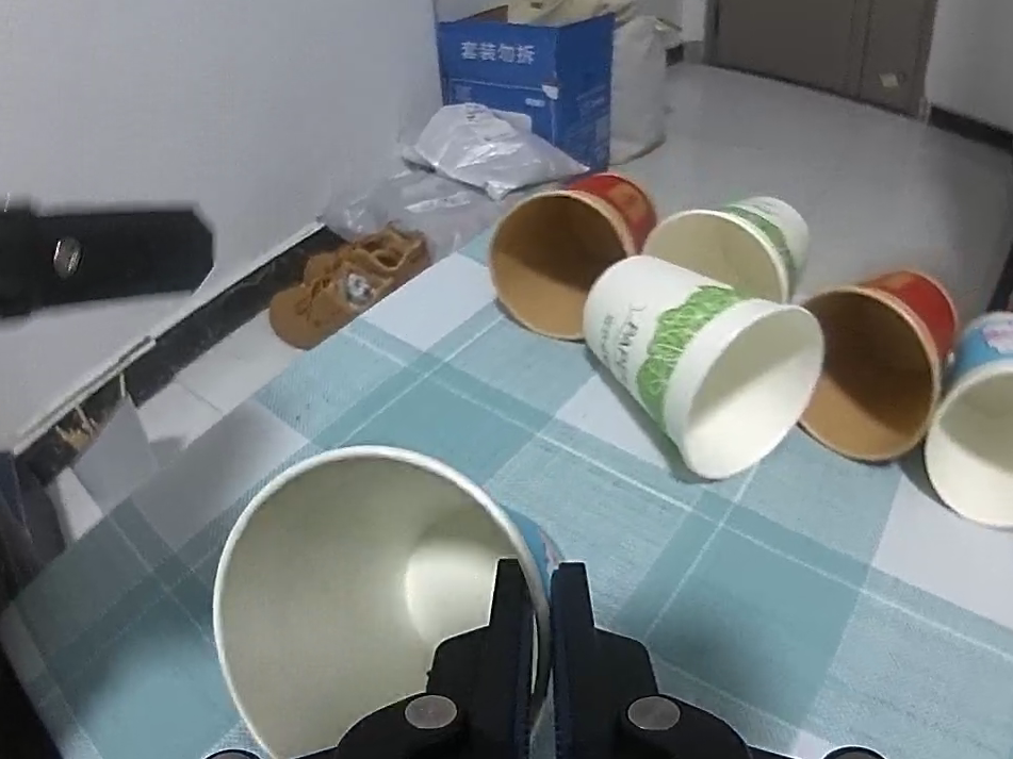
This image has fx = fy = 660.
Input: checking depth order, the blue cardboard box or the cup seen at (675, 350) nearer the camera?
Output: The cup.
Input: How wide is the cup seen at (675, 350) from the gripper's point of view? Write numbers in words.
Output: Six centimetres.
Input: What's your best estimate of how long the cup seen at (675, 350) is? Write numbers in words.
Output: Nine centimetres.
